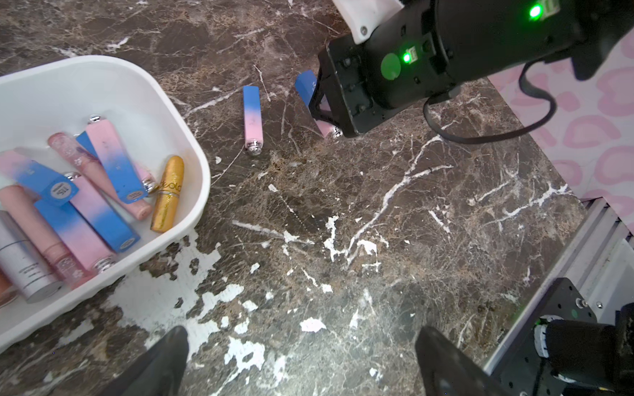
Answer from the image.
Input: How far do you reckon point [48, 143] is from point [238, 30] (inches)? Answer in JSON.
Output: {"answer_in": 9.9}
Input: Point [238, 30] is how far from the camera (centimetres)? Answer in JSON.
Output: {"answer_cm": 33.0}
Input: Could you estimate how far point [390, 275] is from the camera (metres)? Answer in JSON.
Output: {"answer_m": 0.294}
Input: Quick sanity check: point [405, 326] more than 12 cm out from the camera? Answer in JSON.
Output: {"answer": true}
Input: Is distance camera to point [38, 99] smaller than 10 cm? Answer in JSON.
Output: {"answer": false}
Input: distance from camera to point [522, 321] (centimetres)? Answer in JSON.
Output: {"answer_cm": 33.5}
